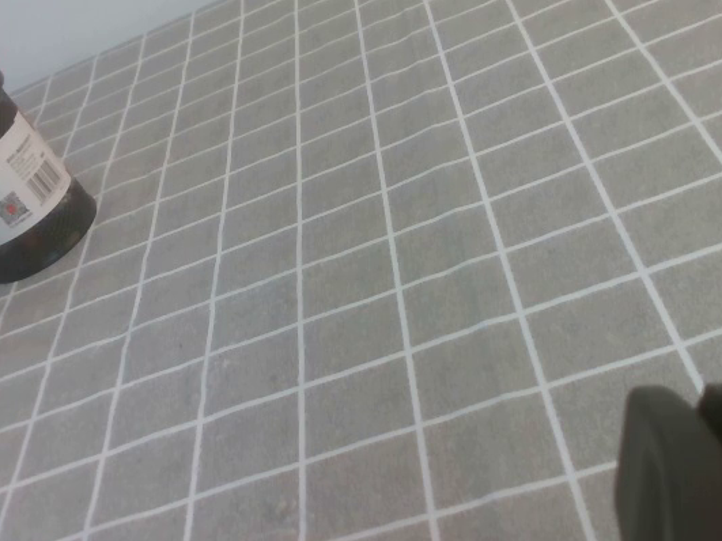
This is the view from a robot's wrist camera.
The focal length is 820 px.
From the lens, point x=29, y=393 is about 42 cm away.
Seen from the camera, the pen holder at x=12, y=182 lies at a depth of 47 cm.
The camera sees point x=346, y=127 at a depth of 49 cm.
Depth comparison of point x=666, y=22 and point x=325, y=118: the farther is point x=325, y=118.
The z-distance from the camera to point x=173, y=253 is 46 cm.
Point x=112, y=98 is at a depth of 66 cm.
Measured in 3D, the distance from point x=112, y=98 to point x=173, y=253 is 26 cm.
